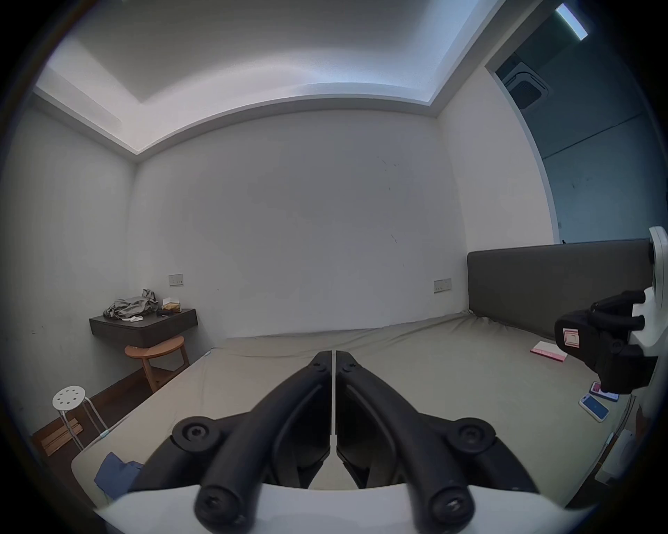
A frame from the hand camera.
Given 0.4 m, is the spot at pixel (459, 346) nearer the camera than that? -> no
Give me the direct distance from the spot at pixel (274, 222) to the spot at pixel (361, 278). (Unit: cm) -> I get 75.0 cm.
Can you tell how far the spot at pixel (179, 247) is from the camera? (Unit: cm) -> About 133.9 cm.
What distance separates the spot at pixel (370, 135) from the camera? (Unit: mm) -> 1406 mm.
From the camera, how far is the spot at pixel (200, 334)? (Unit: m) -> Somewhere near 1.358 m.
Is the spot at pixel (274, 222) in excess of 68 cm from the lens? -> yes
